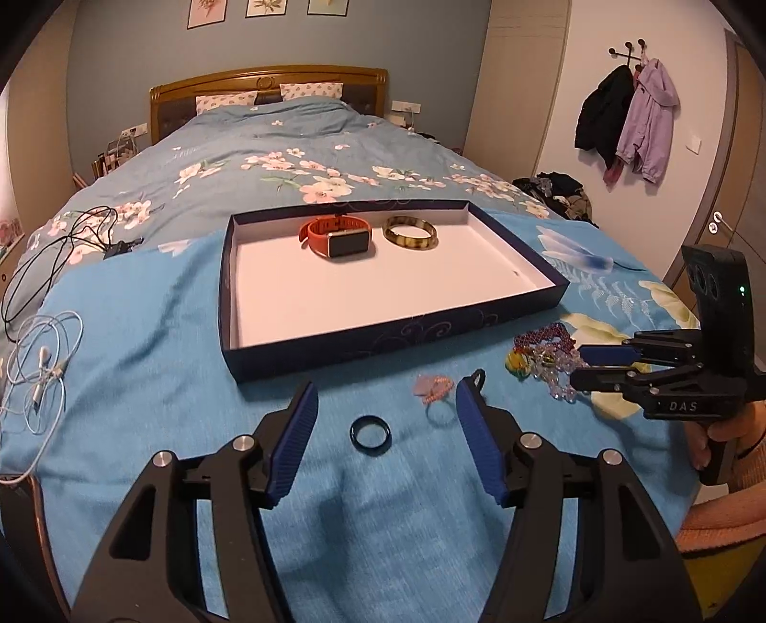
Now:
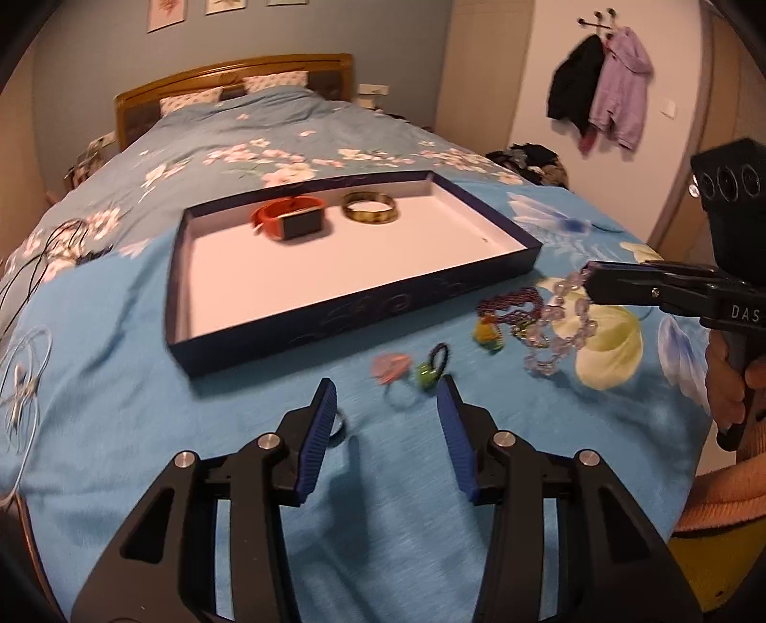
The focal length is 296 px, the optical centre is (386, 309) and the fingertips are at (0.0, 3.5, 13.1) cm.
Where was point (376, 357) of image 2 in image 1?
[419, 377]
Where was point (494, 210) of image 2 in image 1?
[525, 245]
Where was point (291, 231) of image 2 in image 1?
[338, 249]
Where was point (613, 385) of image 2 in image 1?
[624, 415]
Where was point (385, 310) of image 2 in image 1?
[429, 334]
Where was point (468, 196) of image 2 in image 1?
[502, 229]
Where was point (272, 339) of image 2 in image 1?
[323, 353]
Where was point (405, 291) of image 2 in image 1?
[448, 319]
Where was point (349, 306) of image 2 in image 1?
[398, 329]
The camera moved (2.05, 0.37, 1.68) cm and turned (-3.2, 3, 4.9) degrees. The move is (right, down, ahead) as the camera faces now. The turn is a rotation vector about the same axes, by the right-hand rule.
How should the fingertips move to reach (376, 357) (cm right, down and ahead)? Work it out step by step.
Same point in image 1: (419, 377)
Lens distortion: small
With the camera's turn undone = (419, 377) rotated by (3.2, -3, -4.9) degrees = (408, 357)
Disparity in x = 408 − 376 = 32 px
Pixels from centre = 408 − 386 = 22 px
Depth = (focal length × move right − pixels from centre × move ahead) ÷ disparity = (296 × 2.05 − 22 × 1.68) ÷ 32 = (606.8 − 36.96) ÷ 32 = 569.84 ÷ 32 = 17.8 cm
Right of the camera = (x − centre x) × depth ÷ focal length = (376 − 386) × 17.8 ÷ 296 = -0.6 cm
Down from the camera = (y − centre y) × depth ÷ focal length = (357 − 309) × 17.8 ÷ 296 = 2.9 cm
Offset = (right, down, depth) − fingertips = (-0.6, 2.9, 17.8) − (0.0, 3.5, 13.1) = (-0.6, -0.6, 4.7) cm
Would closing now pinch that exact spot? no
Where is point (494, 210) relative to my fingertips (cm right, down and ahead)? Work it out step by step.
Same point in image 1: (525, 245)
Lens distortion: small
With the camera's turn undone = (525, 245) rotated by (3.2, -3, -4.9) degrees = (502, 218)
Disparity in x = 502 − 494 = 8 px, too small to triangulate
Depth ≈ 28.4 cm
Right of the camera ≈ 11.3 cm
Down from the camera ≈ -10.3 cm
Offset = (right, down, depth) − fingertips = (11.3, -10.3, 28.4) − (0.0, 3.5, 13.1) = (11.3, -13.8, 15.3) cm
Would closing now pinch that exact spot? no
